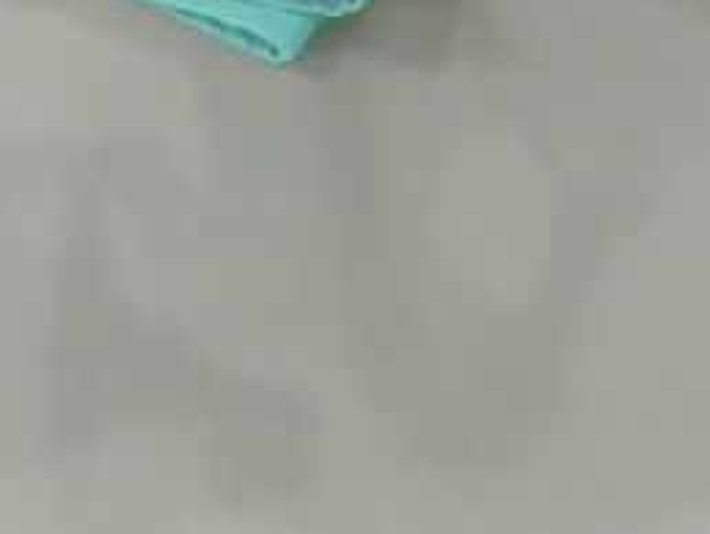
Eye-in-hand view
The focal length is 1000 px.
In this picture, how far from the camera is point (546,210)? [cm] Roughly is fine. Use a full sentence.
Point (546,210) has a depth from the camera of 36 cm.

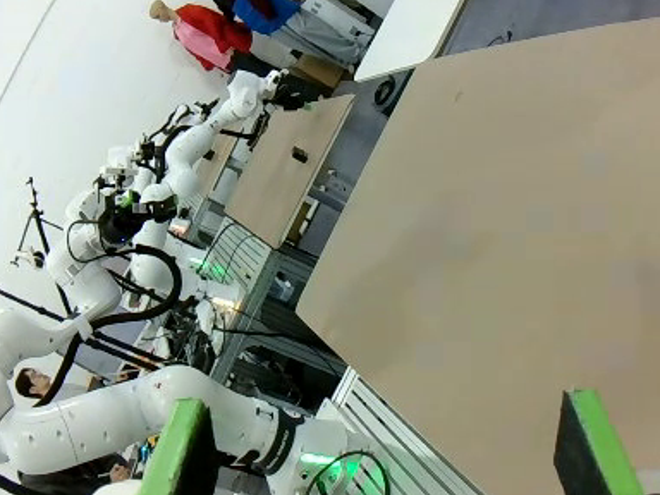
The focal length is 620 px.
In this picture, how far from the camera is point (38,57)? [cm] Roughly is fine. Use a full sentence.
Point (38,57) has a depth from the camera of 425 cm.

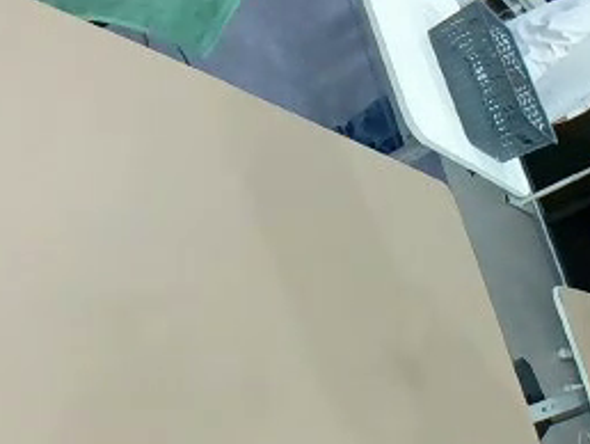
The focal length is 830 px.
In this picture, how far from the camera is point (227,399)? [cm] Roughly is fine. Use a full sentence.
Point (227,399) has a depth from the camera of 69 cm.

